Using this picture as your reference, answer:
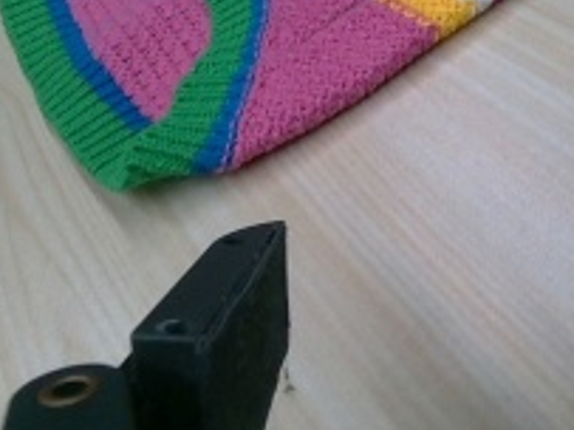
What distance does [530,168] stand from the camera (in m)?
0.146

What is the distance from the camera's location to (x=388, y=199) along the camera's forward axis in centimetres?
15.7

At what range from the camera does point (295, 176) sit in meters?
0.171

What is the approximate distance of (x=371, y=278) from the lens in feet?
0.482

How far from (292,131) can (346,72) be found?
0.023m

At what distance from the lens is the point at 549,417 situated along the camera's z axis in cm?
11.6

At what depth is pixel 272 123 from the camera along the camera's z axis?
17.0cm

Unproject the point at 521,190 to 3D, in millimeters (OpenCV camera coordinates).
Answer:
(58, -6, 144)

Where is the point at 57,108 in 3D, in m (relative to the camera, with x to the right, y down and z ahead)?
(-0.070, -0.033, 0.211)

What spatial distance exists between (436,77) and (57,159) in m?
0.120

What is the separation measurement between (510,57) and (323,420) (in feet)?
0.359

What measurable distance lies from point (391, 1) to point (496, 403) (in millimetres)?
119

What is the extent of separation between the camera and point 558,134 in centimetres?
14.8

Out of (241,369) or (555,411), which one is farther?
(555,411)

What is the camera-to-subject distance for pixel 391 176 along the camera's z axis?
0.160 m

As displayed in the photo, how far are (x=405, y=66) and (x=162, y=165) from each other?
0.240 feet

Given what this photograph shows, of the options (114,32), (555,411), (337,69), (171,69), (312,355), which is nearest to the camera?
(555,411)

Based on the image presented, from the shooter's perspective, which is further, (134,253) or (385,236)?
(134,253)

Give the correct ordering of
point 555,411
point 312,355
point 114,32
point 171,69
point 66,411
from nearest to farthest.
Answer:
1. point 66,411
2. point 555,411
3. point 312,355
4. point 171,69
5. point 114,32

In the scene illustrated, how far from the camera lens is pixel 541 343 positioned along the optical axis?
124 millimetres

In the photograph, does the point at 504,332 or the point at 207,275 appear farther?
the point at 504,332

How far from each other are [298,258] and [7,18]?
163 millimetres

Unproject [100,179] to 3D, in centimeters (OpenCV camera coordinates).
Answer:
(-5.0, -1.0, 18.3)
